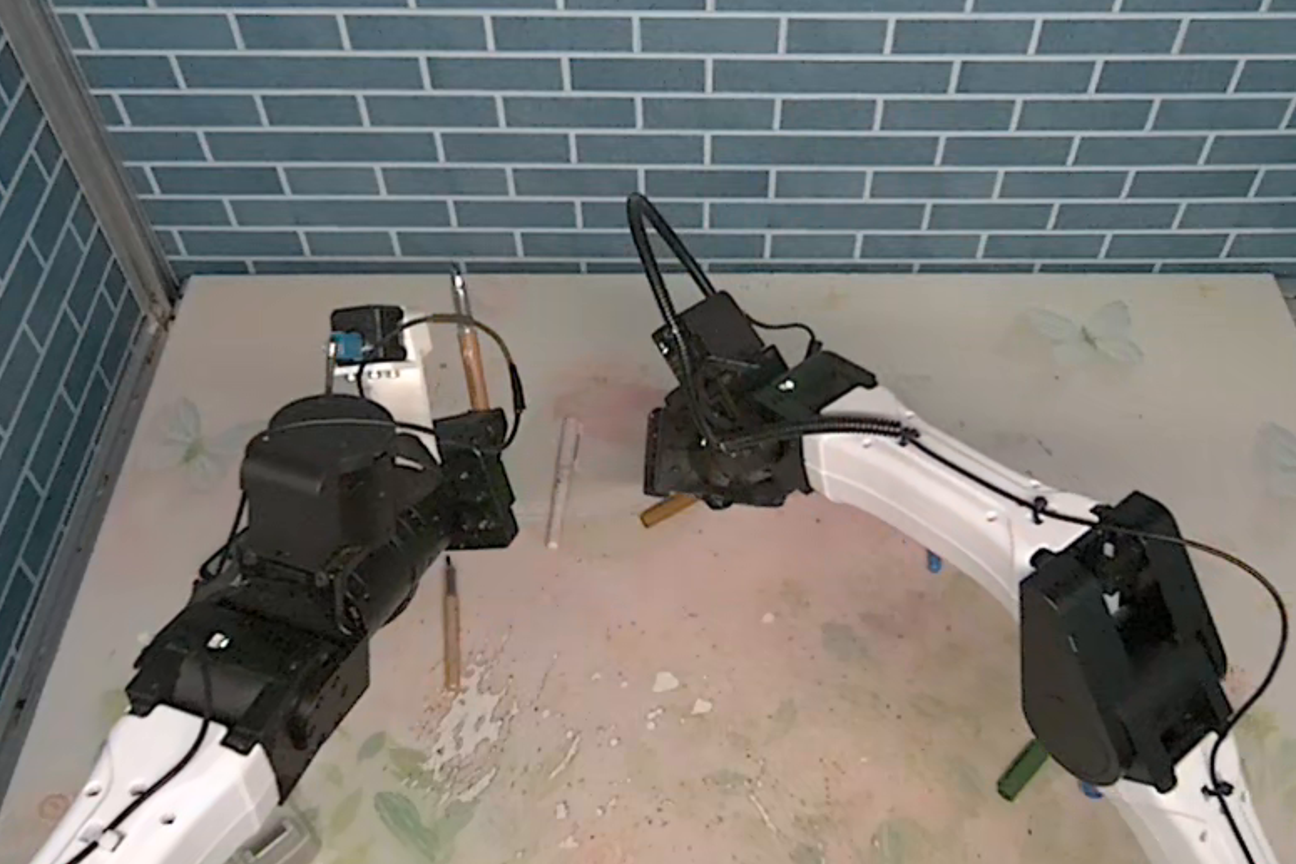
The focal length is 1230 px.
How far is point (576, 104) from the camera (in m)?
1.115
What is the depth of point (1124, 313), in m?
1.231
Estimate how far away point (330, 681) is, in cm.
54.7
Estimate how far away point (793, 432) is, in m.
0.735
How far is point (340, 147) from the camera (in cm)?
114.7
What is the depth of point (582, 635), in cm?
98.9
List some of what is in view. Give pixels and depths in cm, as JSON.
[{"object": "green pen cap", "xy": [1017, 774], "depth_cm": 91.1}]
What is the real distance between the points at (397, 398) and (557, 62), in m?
0.508
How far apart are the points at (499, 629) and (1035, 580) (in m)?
0.517
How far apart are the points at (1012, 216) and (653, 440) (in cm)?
47.9
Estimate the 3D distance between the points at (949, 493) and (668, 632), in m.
0.383
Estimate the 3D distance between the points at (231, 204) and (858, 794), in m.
0.803
